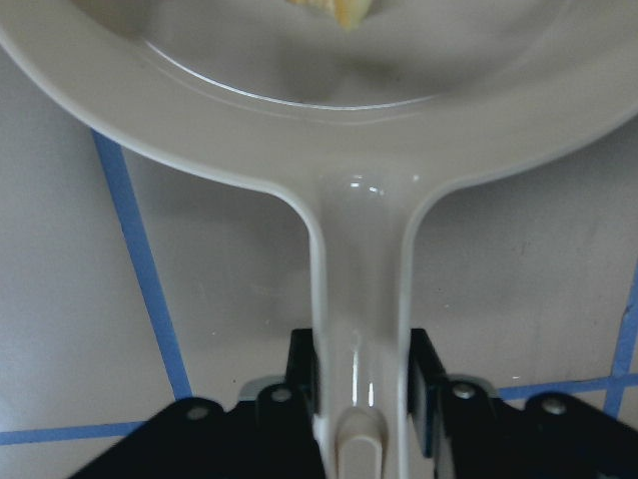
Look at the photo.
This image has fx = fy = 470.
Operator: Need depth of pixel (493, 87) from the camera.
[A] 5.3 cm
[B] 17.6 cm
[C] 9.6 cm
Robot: [B]
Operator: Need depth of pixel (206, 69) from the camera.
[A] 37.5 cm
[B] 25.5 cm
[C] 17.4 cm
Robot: [C]
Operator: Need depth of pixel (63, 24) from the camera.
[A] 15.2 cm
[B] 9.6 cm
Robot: [A]
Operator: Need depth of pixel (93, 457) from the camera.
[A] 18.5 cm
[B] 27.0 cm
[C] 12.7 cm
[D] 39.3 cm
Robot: [B]
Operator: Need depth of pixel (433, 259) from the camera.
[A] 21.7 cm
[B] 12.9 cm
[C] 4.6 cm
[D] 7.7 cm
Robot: [A]
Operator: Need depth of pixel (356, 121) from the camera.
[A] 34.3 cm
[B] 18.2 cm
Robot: [B]
